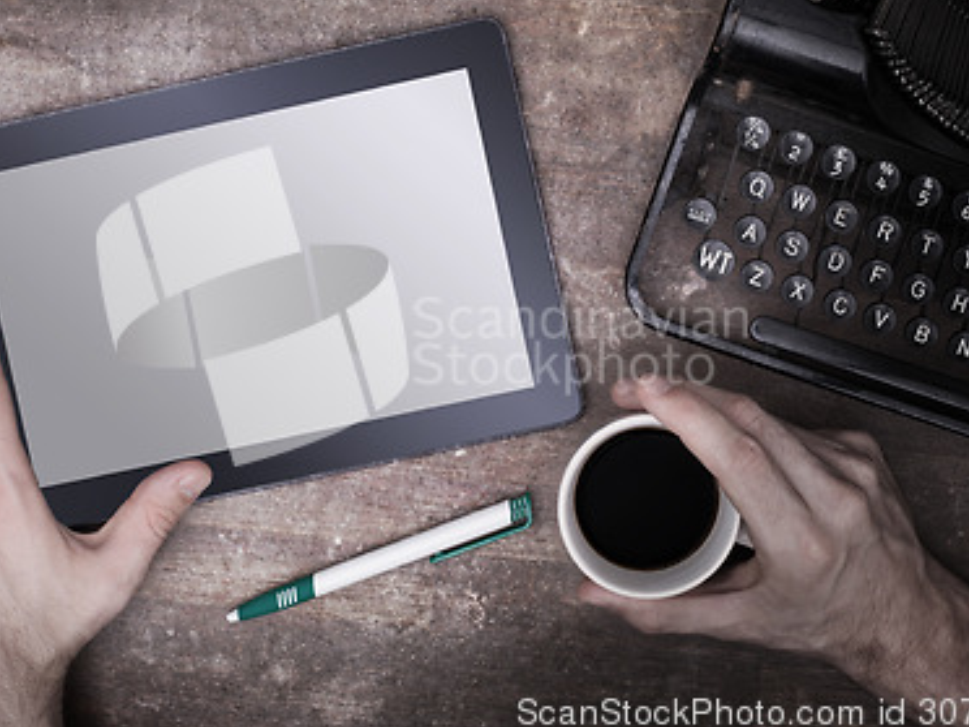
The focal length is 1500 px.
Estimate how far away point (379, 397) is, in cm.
64.0
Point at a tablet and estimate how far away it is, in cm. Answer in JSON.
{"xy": [266, 267], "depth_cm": 63.6}
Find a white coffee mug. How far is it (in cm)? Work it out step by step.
Position in the image: (636, 577)
Endpoints: (563, 475), (709, 577)
Size in the image = √((709 − 563)² + (577 − 475)²) = 178 px
True size ≈ 7.0 cm
Depth = focal length × true size / size in the image = 1500 × 7.0 / 178 = 59.0 cm
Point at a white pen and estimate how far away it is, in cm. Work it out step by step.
Position in the image: (397, 556)
Endpoints: (227, 616), (530, 509)
Size in the image = √((530 − 227)² + (616 − 509)²) = 321 px
True size ≈ 13.8 cm
Depth = focal length × true size / size in the image = 1500 × 13.8 / 321 = 64.5 cm
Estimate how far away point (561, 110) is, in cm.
65.1
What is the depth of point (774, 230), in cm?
64.4
